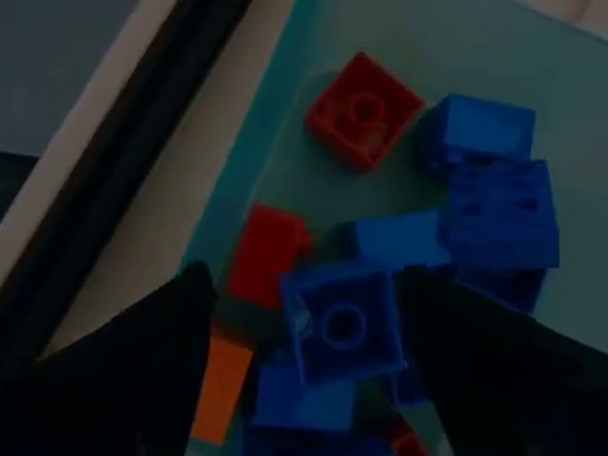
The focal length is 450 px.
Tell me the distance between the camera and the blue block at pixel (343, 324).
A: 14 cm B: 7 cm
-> A: 14 cm
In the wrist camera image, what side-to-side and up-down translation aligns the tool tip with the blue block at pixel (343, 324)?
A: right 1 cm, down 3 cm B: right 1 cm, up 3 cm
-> A: right 1 cm, down 3 cm
